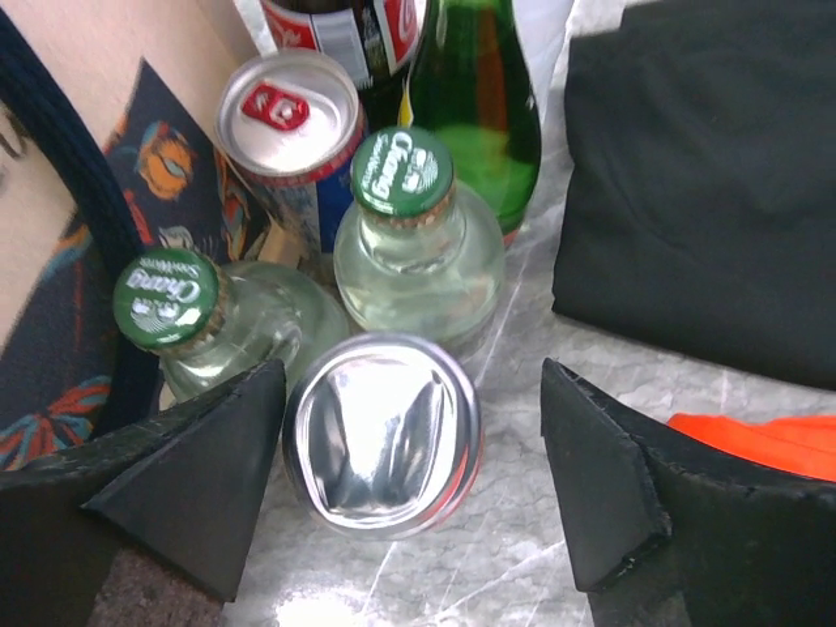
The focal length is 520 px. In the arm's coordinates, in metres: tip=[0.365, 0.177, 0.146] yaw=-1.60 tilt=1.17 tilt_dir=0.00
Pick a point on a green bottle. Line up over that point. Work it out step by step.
Green bottle: pixel (468, 92)
Going straight down, the gripper lands at: (409, 375)
Offset right in the picture ≈ 0.019 m
Offset up in the picture ≈ 0.100 m
Picture right, in the arm's axes = (cos(yaw), sin(yaw)) = (cos(-1.60), sin(-1.60)) = (-0.029, -1.000)
Picture up, in the arm's axes = (-sin(yaw), cos(yaw)) = (1.000, -0.029)
Move = offset right × picture right + offset up × picture up = 0.019 × (-0.029, -1.000) + 0.100 × (1.000, -0.029) = (0.099, -0.022) m
Goal = tip + move = (0.365, 0.177) + (0.099, -0.022) = (0.464, 0.155) m
Distance to move = √(0.099² + (-0.022)²) = 0.101 m
Lined up to begin with (within 0.02 m)? 0.101 ≥ 0.02, so no
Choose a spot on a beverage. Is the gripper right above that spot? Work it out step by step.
Beverage: pixel (419, 251)
Going straight down, the gripper lands at: (409, 375)
Offset right in the picture ≈ 0.004 m
Offset up in the picture ≈ 0.036 m
Picture right, in the arm's axes = (cos(yaw), sin(yaw)) = (cos(-1.60), sin(-1.60)) = (-0.029, -1.000)
Picture up, in the arm's axes = (-sin(yaw), cos(yaw)) = (1.000, -0.029)
Move = offset right × picture right + offset up × picture up = 0.004 × (-0.029, -1.000) + 0.036 × (1.000, -0.029) = (0.036, -0.005) m
Goal = tip + move = (0.365, 0.177) + (0.036, -0.005) = (0.401, 0.172) m
Distance to move = √(0.036² + (-0.005)²) = 0.036 m
Lined up (within 0.02 m)? 0.036 ≥ 0.02, so no
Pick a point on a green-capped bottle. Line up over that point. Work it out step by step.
Green-capped bottle: pixel (213, 323)
Going straight down, the gripper lands at: (409, 375)
Offset right in the picture ≈ -0.044 m
Offset up in the picture ≈ 0.008 m
Picture right, in the arm's axes = (cos(yaw), sin(yaw)) = (cos(-1.60), sin(-1.60)) = (-0.029, -1.000)
Picture up, in the arm's axes = (-sin(yaw), cos(yaw)) = (1.000, -0.029)
Move = offset right × picture right + offset up × picture up = -0.044 × (-0.029, -1.000) + 0.008 × (1.000, -0.029) = (0.009, 0.044) m
Goal = tip + move = (0.365, 0.177) + (0.009, 0.044) = (0.374, 0.221) m
Distance to move = √(0.009² + 0.044²) = 0.045 m
Lined up to begin with (within 0.02 m)? 0.045 ≥ 0.02, so no
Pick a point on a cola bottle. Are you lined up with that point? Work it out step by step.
Cola bottle: pixel (370, 35)
Going straight down, the gripper lands at: (409, 375)
Offset right in the picture ≈ -0.016 m
Offset up in the picture ≈ 0.126 m
Picture right, in the arm's axes = (cos(yaw), sin(yaw)) = (cos(-1.60), sin(-1.60)) = (-0.029, -1.000)
Picture up, in the arm's axes = (-sin(yaw), cos(yaw)) = (1.000, -0.029)
Move = offset right × picture right + offset up × picture up = -0.016 × (-0.029, -1.000) + 0.126 × (1.000, -0.029) = (0.126, 0.012) m
Goal = tip + move = (0.365, 0.177) + (0.126, 0.012) = (0.491, 0.189) m
Distance to move = √(0.126² + 0.012²) = 0.127 m
Lined up (within 0.02 m)? 0.127 ≥ 0.02, so no
